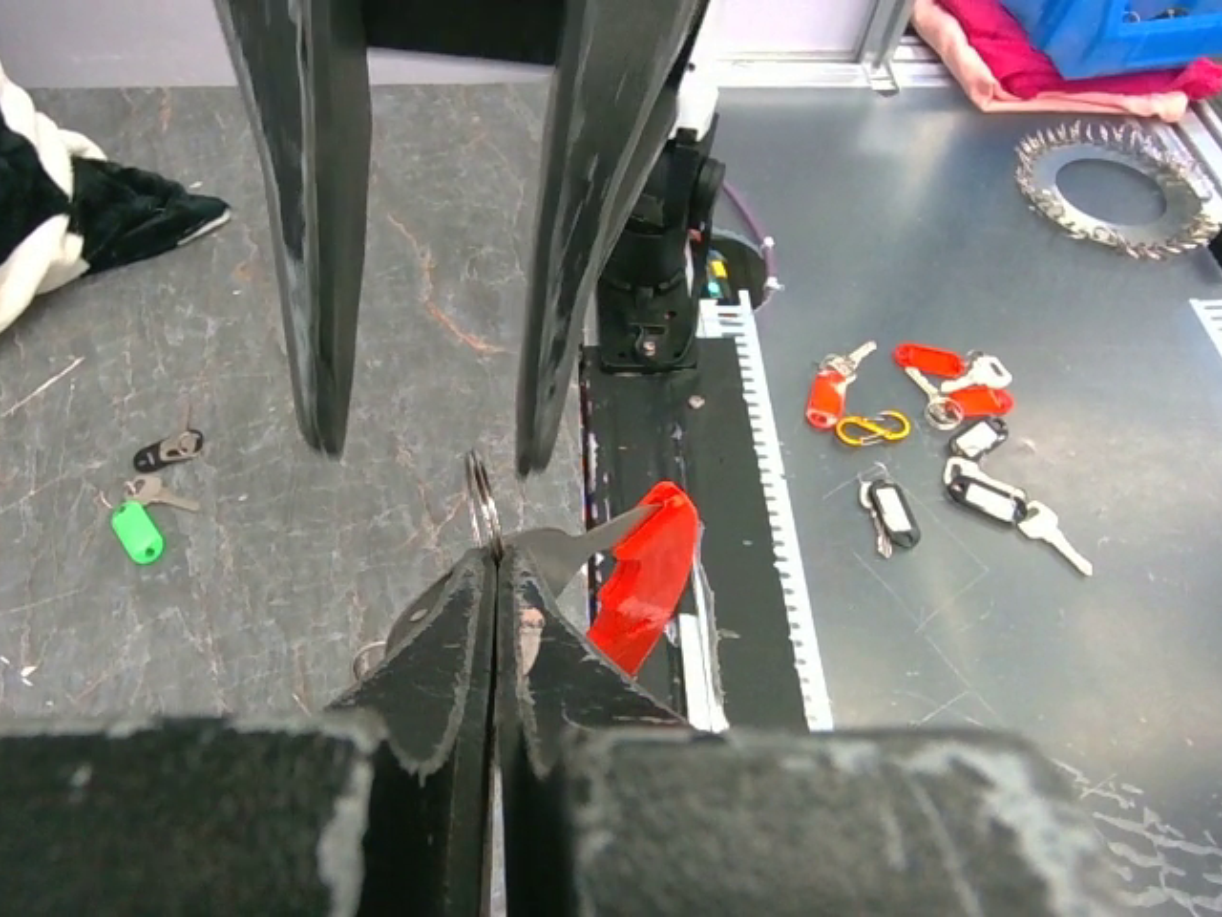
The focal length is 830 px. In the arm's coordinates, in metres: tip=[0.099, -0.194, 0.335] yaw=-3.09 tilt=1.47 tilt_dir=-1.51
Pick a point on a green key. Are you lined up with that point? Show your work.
Green key: at (132, 520)
Where the gripper would land if lowered vertically: (531, 850)
Error right in the picture ≈ -0.252 m
Error up in the picture ≈ 0.193 m
Picture right, in the arm's axes = (cos(yaw), sin(yaw)) = (cos(-3.09), sin(-3.09)) = (-0.999, -0.052)
Picture up, in the arm's axes = (-sin(yaw), cos(yaw)) = (0.052, -0.999)
Move = error right · picture right + error up · picture up = -0.252 · (-0.999, -0.052) + 0.193 · (0.052, -0.999) = (0.262, -0.180) m
New position = tip + move = (0.099, -0.194) + (0.262, -0.180) = (0.361, -0.374) m
Distance to move = √(0.262² + (-0.180)²) = 0.318 m
Lined up (within 0.02 m)? 0.318 ≥ 0.02, so no
